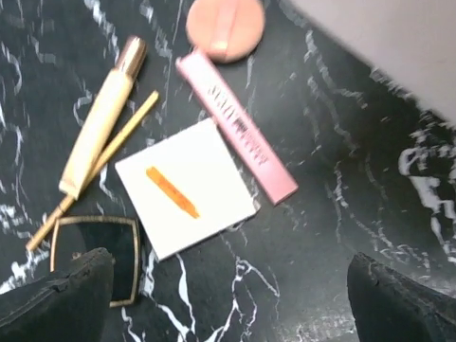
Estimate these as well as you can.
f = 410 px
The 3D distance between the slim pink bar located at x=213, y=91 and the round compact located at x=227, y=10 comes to 2.5 inches.
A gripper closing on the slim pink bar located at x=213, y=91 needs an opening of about 0.9 inches.
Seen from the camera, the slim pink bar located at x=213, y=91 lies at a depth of 11.9 inches.
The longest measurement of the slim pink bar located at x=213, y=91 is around 5.1 inches.
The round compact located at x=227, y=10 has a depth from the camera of 12.1 inches.
